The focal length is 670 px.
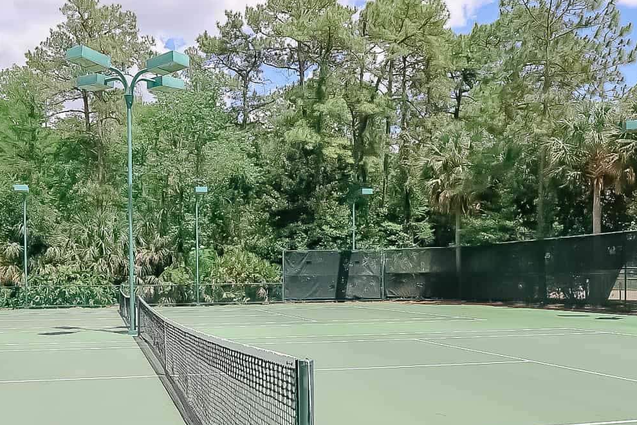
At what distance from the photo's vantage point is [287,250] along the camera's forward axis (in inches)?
1644

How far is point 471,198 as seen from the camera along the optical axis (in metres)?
38.9

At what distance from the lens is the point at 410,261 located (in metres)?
38.6

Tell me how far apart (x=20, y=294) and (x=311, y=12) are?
81.3ft

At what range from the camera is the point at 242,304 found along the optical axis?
34.7m

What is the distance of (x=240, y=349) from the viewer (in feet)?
18.5

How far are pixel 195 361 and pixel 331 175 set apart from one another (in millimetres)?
36300

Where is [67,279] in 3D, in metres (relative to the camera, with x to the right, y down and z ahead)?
(-12.99, 3.37, 33.17)

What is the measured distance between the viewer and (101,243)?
34.8 metres

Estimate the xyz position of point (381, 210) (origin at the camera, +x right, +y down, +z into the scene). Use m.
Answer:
(3.86, -0.05, 44.91)

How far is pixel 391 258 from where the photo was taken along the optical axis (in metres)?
38.3

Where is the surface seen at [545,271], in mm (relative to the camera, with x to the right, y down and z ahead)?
(9599, 2667, 31072)

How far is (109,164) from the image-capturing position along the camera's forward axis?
138 ft

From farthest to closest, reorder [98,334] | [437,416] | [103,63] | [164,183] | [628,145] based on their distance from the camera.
1. [164,183]
2. [628,145]
3. [98,334]
4. [103,63]
5. [437,416]

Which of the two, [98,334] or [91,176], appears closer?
[98,334]

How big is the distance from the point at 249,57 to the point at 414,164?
13.1 meters

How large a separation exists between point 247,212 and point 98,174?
32.8ft

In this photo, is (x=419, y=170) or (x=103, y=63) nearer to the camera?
(x=103, y=63)

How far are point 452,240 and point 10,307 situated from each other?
27.2 m

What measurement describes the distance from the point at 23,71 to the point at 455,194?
29.8m

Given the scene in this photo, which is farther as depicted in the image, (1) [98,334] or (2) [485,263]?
(2) [485,263]

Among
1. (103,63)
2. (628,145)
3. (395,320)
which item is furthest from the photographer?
(628,145)

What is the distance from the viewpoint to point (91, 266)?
111 feet
